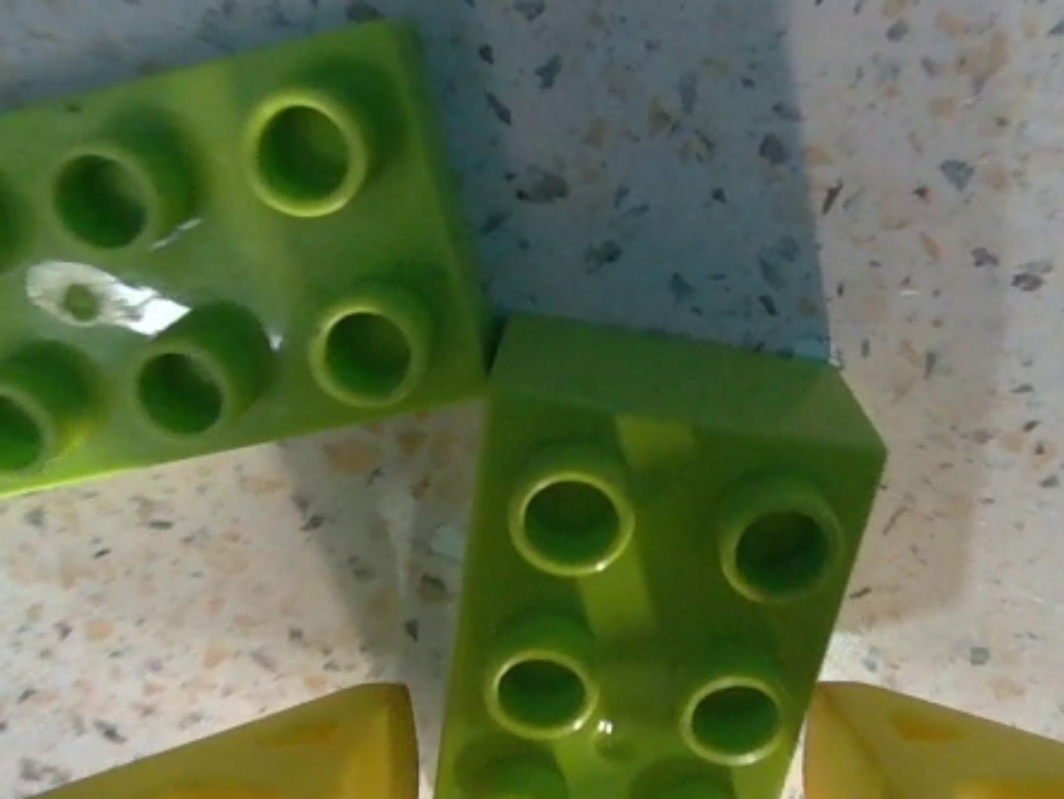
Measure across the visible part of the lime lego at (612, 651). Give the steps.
Actual span ≈ 3.0 cm
Edge pixels: (459, 630), (814, 680)
Span in the image = √((814 - 459)² + (680 - 630)²) = 359 px
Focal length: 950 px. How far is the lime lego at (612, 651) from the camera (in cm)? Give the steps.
Distance from the camera = focal length · actual span / span in the image = 950 · 3.0 / 359 = 7.9 cm
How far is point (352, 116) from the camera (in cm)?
6.9
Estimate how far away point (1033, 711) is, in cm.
10.5
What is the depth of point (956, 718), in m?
0.08
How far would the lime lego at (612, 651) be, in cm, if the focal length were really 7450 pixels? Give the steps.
Distance from the camera = focal length · actual span / span in the image = 7450 · 3.0 / 359 = 62.3 cm
